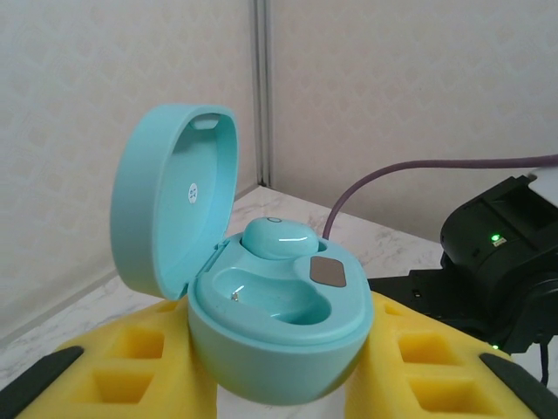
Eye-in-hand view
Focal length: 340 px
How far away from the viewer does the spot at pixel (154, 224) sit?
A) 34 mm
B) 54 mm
B) 54 mm

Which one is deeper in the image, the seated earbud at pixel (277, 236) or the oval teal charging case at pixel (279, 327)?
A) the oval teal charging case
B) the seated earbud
B) the seated earbud

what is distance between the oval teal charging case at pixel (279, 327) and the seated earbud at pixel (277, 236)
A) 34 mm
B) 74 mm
A) 34 mm

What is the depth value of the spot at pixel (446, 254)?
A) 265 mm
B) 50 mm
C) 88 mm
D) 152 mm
A) 265 mm

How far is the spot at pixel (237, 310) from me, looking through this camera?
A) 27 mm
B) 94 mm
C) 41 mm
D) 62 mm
D) 62 mm

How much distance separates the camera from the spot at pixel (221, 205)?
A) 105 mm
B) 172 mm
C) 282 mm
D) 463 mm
A) 105 mm

